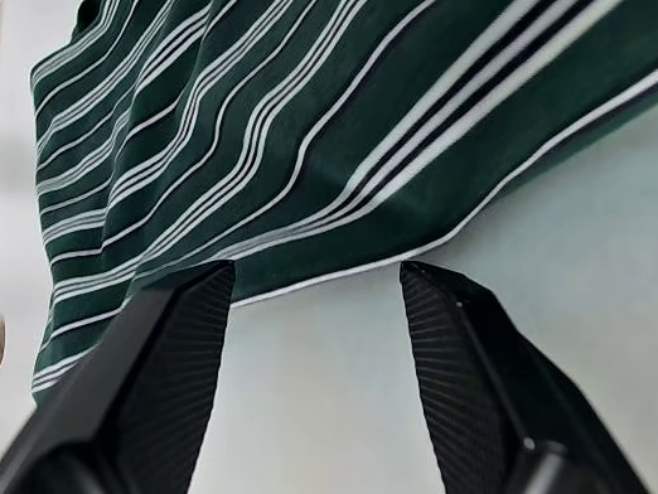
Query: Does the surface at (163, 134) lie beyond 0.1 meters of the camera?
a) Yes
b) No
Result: a)
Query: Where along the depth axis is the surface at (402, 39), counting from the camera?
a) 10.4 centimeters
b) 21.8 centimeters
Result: a)
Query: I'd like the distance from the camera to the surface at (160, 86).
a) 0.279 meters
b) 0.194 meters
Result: b)
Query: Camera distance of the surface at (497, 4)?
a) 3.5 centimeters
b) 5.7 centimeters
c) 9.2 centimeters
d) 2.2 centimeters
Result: c)
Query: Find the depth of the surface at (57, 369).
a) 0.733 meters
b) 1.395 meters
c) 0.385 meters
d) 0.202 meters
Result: d)
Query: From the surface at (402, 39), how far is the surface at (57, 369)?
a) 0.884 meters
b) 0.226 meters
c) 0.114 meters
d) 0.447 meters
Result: b)
